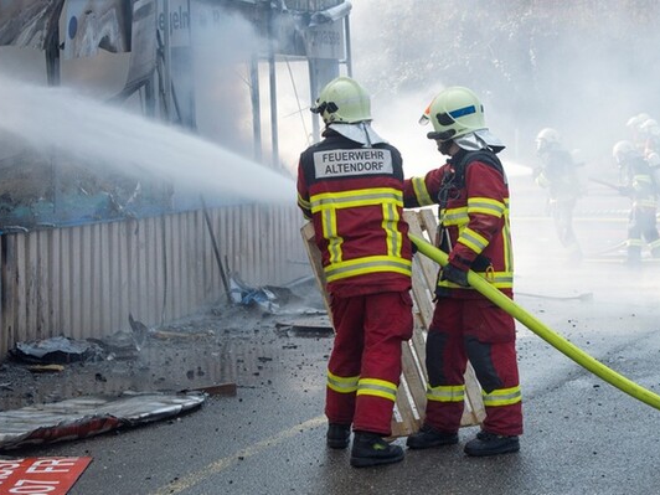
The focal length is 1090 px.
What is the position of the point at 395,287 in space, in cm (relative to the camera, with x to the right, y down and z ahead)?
(32, 19, 535)

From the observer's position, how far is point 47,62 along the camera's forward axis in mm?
8800

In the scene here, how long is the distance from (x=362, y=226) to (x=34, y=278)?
3499mm

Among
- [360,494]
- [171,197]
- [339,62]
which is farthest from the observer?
[339,62]

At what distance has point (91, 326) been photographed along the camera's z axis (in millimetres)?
8555

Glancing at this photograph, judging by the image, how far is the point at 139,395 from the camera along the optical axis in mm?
6580

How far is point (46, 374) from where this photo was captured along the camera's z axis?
7.44 metres

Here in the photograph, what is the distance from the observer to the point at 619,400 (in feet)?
21.2

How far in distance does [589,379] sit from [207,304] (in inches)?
165

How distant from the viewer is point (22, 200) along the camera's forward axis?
849 centimetres

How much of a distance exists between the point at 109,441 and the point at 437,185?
219cm

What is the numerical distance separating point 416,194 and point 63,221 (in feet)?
12.2

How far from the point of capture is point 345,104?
5.48 m

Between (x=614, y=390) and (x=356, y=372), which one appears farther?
(x=614, y=390)

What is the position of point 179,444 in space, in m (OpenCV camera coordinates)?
(-0.78, 1.02, 5.63)

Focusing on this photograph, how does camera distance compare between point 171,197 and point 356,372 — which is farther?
point 171,197

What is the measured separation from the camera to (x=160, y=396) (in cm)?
651

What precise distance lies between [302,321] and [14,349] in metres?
2.76

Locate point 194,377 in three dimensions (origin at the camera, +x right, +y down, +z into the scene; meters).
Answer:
(-0.93, 0.89, 7.44)

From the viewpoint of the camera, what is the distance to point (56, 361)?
7.75 m

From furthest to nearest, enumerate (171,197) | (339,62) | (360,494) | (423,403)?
1. (339,62)
2. (171,197)
3. (423,403)
4. (360,494)

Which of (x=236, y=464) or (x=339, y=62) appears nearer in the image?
(x=236, y=464)

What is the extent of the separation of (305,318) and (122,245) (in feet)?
6.09
